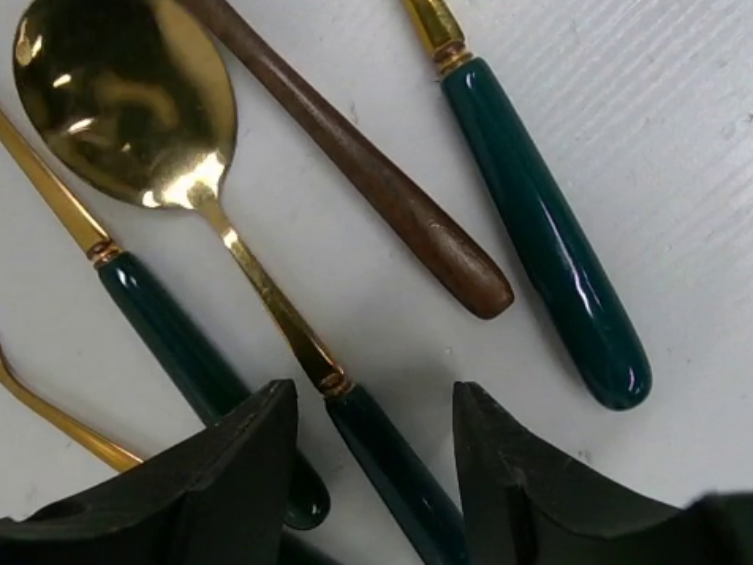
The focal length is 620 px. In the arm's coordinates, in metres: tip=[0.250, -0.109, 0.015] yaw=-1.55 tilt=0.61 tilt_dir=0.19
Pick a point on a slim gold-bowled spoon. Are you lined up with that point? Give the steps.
Slim gold-bowled spoon: pixel (124, 84)
Where the gripper would land if lowered straight down: (369, 394)
Offset right in the image ≈ -0.051 m
Offset up in the image ≈ 0.071 m
Image right, in the arm's axes = (cos(yaw), sin(yaw)) = (cos(-1.55), sin(-1.55)) = (0.021, -1.000)
Image up, in the arm's axes = (-sin(yaw), cos(yaw)) = (1.000, 0.021)
Move = offset right * image right + offset up * image up = -0.051 * (0.021, -1.000) + 0.071 * (1.000, 0.021) = (0.070, 0.052) m
Goal = tip + move = (0.250, -0.109) + (0.070, 0.052) = (0.320, -0.057) m
Distance to move = sqrt(0.070^2 + 0.052^2) = 0.087 m
Lined up (within 0.02 m)? 0.087 >= 0.02, so no
